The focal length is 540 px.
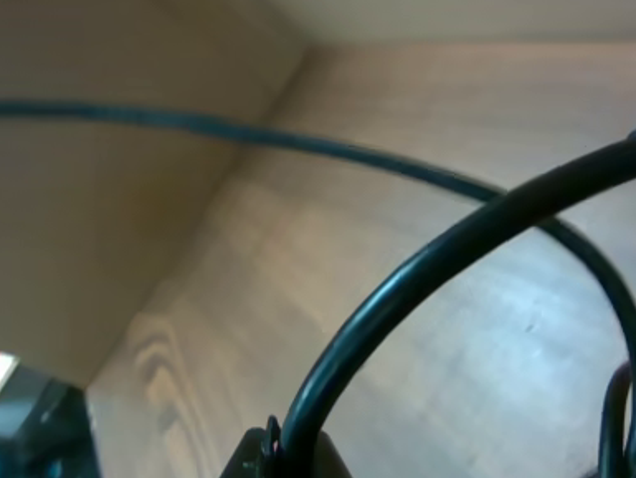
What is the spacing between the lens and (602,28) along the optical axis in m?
0.511

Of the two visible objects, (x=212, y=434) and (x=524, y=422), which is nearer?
(x=524, y=422)

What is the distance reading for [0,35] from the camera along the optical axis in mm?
793

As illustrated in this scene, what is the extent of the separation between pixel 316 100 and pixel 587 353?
0.618 m

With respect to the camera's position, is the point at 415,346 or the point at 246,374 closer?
the point at 415,346

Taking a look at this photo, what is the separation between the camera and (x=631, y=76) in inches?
18.75

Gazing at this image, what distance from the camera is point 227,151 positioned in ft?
3.265

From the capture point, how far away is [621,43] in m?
0.500

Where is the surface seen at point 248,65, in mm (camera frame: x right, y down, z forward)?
(-126, -310, 966)

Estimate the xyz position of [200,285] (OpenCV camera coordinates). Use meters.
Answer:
(-0.193, 0.076, 0.867)

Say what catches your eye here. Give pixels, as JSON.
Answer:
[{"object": "black cord", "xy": [430, 258]}]

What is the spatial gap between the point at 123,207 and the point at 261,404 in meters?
0.493

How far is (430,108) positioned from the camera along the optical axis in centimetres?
65.7

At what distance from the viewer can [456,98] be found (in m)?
0.630

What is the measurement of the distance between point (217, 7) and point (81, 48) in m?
0.235

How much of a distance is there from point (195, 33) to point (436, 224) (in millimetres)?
588

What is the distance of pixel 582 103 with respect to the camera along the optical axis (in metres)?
0.500

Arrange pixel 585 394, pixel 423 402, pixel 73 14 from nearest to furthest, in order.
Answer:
pixel 585 394, pixel 423 402, pixel 73 14
